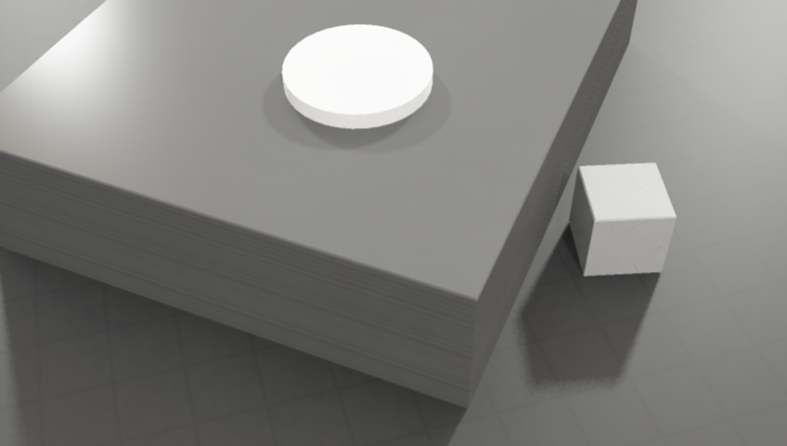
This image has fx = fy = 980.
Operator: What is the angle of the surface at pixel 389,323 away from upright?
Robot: Approx. 0 deg.
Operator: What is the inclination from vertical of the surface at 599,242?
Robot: Approx. 0 deg.
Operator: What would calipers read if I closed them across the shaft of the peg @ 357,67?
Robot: Approx. 0.05m.
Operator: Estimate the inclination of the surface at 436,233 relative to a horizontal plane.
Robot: Approx. 0 deg.
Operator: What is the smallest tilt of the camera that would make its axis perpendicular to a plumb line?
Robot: Approx. 45 deg.
